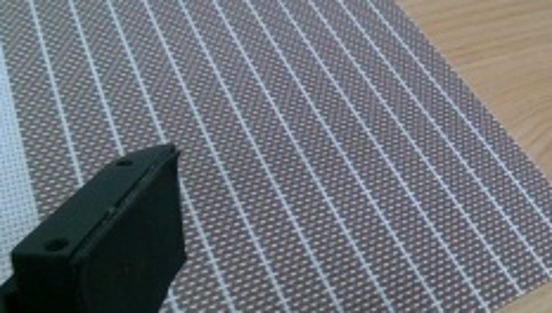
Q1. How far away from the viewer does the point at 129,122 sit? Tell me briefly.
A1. 0.167 m from the camera.

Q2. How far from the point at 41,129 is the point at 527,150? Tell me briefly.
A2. That's roughly 0.161 m.

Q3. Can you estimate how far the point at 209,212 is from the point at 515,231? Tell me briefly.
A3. Somewhere around 0.094 m.

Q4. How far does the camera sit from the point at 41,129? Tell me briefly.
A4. It's 0.163 m away.

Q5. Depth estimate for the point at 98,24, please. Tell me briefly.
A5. 0.193 m, roughly.

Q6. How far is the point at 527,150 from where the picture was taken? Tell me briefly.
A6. Looks like 0.176 m.

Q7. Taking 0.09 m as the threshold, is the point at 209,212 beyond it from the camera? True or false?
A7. true

